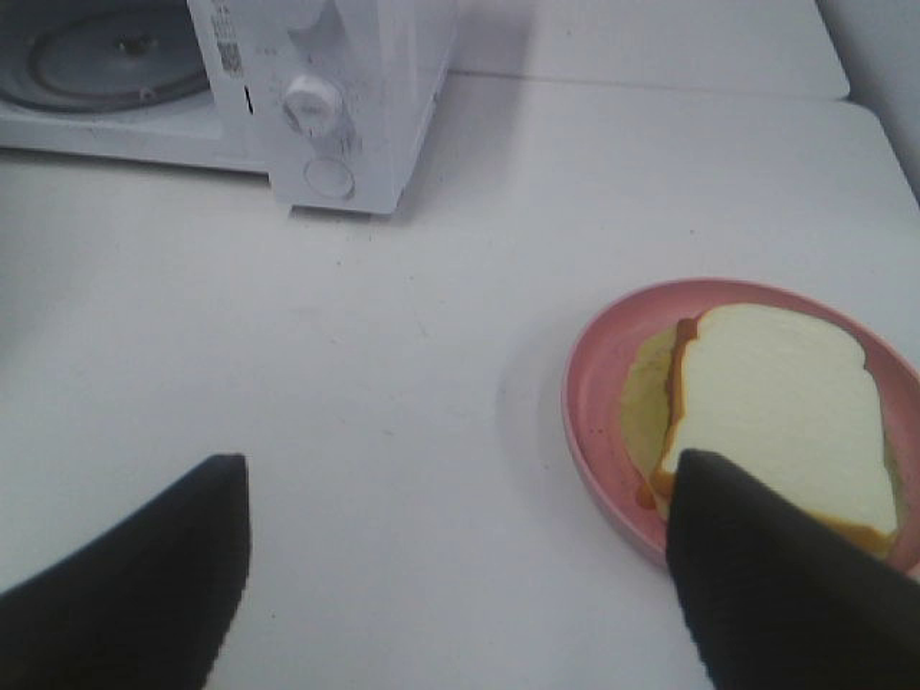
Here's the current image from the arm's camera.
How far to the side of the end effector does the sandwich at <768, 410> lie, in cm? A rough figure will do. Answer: 16 cm to the right, more or less.
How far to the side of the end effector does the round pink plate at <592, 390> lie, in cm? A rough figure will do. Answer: 8 cm to the right, more or less.
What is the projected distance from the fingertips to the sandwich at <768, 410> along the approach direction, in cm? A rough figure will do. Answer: Something like 22 cm.
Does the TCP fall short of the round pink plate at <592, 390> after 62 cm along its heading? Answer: nope
